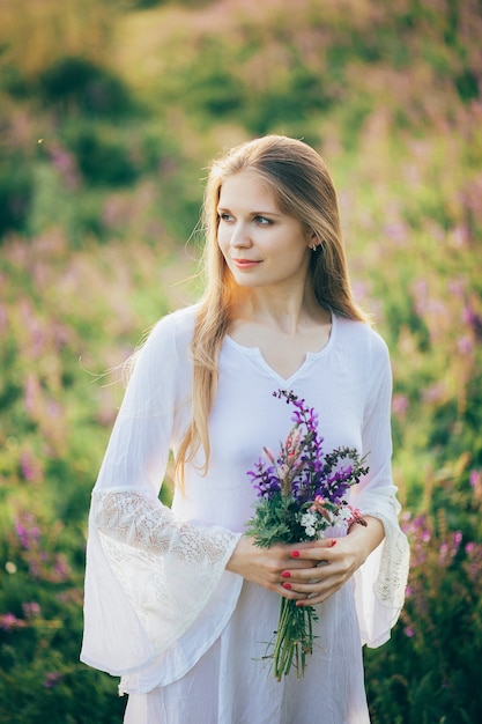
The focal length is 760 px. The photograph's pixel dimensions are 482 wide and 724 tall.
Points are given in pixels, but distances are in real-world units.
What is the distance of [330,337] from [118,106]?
280 inches

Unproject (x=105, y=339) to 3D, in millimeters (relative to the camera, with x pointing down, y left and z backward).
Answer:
(-167, 1005, -5633)

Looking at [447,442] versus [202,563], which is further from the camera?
[447,442]

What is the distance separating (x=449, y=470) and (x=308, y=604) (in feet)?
7.20

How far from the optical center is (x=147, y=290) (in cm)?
602

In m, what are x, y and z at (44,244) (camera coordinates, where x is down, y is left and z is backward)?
(-1.04, 1.74, -6.72)

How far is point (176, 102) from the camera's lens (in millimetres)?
8641

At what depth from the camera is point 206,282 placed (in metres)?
2.67

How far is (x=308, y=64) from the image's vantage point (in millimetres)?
8328

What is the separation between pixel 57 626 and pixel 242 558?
5.81 feet

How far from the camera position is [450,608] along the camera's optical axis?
327cm

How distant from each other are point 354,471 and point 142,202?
18.9 feet

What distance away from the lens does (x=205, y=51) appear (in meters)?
8.99

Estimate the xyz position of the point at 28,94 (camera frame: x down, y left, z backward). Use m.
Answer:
(-3.05, 2.42, -8.64)

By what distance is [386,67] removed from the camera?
769 cm

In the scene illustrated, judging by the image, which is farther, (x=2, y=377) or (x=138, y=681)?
(x=2, y=377)

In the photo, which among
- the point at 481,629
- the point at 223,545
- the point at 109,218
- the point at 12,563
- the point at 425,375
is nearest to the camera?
the point at 223,545

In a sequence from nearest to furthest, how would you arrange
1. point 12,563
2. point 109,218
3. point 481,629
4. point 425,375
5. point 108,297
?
1. point 481,629
2. point 12,563
3. point 425,375
4. point 108,297
5. point 109,218

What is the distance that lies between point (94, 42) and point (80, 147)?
6.26 ft

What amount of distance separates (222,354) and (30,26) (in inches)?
318

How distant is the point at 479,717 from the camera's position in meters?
3.06

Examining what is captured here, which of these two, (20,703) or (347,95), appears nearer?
(20,703)

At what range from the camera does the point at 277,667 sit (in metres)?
2.03
